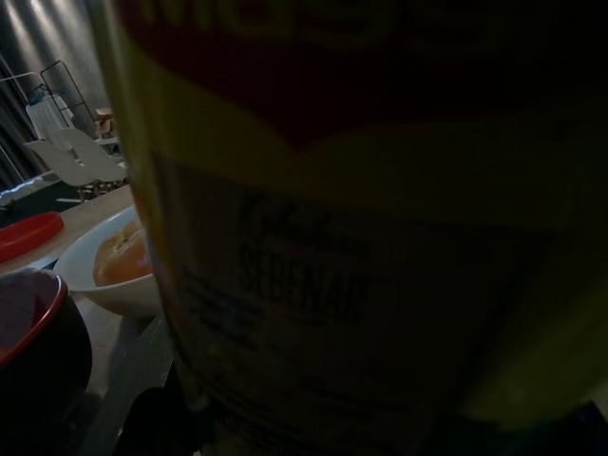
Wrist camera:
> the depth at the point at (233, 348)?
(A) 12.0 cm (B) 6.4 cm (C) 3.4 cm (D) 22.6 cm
B
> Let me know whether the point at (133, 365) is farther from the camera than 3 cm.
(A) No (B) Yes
B
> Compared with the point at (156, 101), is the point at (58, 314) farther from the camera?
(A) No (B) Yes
B
